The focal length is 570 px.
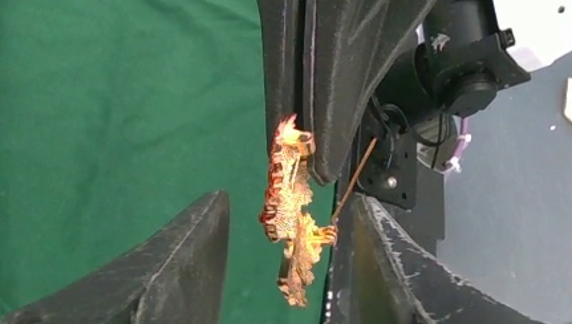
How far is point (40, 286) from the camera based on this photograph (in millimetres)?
318

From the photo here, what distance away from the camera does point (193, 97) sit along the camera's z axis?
40.9 cm

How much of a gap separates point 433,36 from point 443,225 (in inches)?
7.12

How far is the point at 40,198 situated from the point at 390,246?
27.4 centimetres

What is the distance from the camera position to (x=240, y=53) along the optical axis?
0.45 metres

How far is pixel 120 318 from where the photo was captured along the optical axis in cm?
7.5

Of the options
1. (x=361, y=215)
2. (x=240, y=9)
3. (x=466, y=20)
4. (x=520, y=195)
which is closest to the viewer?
(x=361, y=215)

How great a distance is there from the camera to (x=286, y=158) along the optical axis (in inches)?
5.32

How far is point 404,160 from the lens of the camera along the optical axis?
0.51 metres

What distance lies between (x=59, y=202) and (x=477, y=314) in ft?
0.99

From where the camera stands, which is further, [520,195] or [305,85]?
[520,195]

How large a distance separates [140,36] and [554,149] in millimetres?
529

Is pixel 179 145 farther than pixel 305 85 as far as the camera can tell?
Yes

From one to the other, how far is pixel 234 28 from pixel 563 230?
45.0 cm

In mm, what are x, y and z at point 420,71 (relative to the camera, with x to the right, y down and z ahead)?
(113, -77, 472)

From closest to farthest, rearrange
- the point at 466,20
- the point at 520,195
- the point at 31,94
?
the point at 31,94
the point at 466,20
the point at 520,195

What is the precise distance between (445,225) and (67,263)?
0.33 metres

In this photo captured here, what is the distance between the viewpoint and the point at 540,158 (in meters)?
0.67

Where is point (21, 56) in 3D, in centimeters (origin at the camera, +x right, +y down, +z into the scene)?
(-15.7, -6.3, 34.6)

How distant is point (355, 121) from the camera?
0.517ft

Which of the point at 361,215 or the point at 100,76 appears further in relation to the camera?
the point at 100,76

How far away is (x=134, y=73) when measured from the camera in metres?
0.39

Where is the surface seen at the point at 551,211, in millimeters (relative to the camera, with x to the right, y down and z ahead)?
(304, 57, 643)
